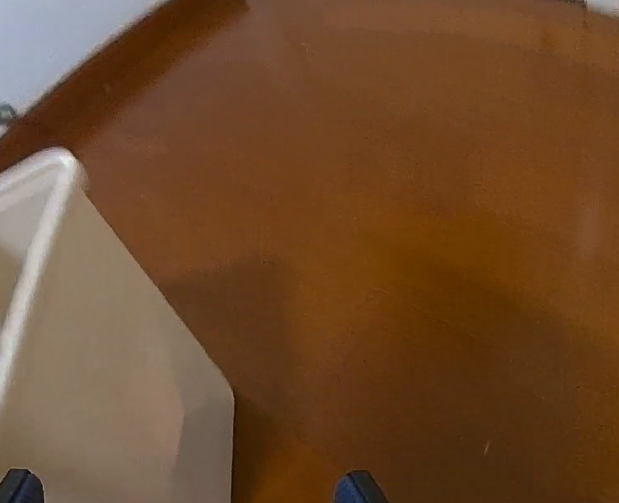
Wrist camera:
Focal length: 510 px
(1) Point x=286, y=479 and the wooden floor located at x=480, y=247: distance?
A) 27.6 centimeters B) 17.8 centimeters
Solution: A
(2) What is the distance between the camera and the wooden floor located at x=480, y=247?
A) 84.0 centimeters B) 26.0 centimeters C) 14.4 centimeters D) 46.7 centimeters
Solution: D
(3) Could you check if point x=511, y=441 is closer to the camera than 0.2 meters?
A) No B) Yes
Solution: A
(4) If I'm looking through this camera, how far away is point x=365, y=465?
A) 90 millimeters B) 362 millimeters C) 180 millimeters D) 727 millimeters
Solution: B
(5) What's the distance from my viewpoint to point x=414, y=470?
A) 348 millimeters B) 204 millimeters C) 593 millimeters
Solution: A
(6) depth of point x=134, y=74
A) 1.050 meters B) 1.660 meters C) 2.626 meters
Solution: A
